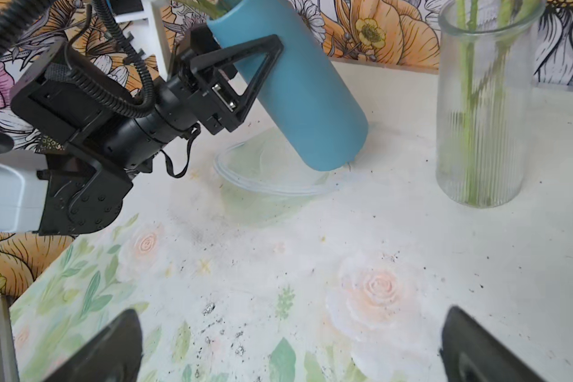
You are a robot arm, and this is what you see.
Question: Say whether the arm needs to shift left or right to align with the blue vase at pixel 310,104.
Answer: Right, judging by the image.

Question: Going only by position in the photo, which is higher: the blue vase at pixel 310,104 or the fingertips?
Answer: The blue vase at pixel 310,104 is higher in the photo.

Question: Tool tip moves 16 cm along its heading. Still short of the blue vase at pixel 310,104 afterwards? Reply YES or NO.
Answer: YES

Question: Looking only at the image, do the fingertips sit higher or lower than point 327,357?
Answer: The fingertips are higher in the image.

